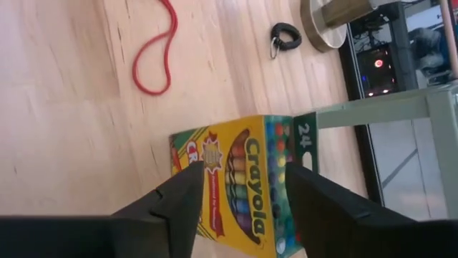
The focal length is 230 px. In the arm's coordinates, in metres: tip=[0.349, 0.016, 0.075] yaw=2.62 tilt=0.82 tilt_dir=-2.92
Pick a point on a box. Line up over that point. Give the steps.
Box: at (239, 146)
Where the gripper would land: (167, 168)
Offset right in the picture ≈ 0.006 m
Offset up in the picture ≈ 0.012 m
Picture right, in the arm's axes = (cos(yaw), sin(yaw)) = (cos(2.62), sin(2.62)) = (-0.867, 0.498)
Picture up, in the arm's axes = (-sin(yaw), cos(yaw)) = (-0.498, -0.867)
Move = offset right × picture right + offset up × picture up = 0.006 × (-0.867, 0.498) + 0.012 × (-0.498, -0.867) = (-0.011, -0.007) m
Goal = tip + move = (0.349, 0.016) + (-0.011, -0.007) = (0.338, 0.009) m
Distance to move = √((-0.011)² + (-0.007)²) = 0.013 m
Lined up before the move (within 0.02 m)? 0.013 < 0.02, so yes
